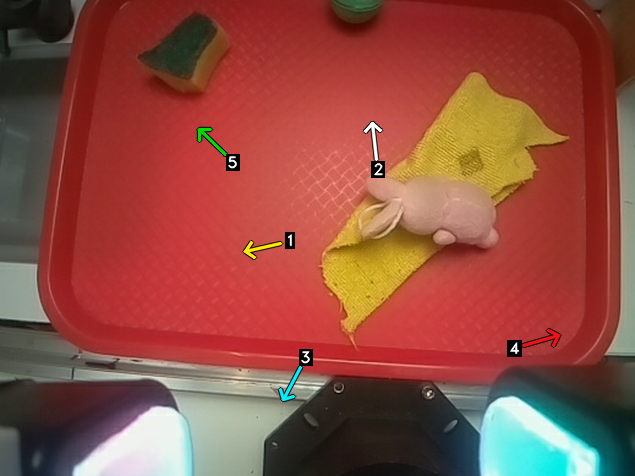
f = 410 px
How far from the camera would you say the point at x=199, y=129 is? 0.306 metres
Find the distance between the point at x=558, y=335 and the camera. 0.280 metres
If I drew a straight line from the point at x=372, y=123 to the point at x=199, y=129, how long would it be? 0.130 metres
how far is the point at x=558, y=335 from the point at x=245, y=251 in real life 0.235 metres
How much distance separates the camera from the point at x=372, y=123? 0.303 metres
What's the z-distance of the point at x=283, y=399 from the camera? 0.282 metres
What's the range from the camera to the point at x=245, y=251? 0.293 metres
